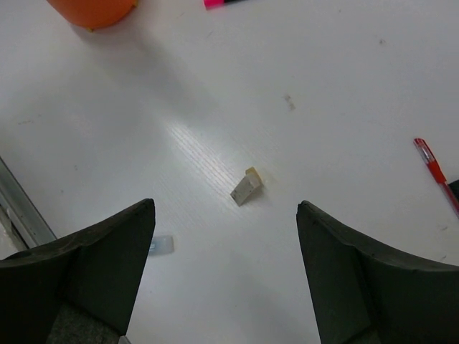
1. Give the depth of the red pen relative to the camera.
about 14.6 in
2. How far is the red pen laterally from where the fingertips are?
right: 10.3 in
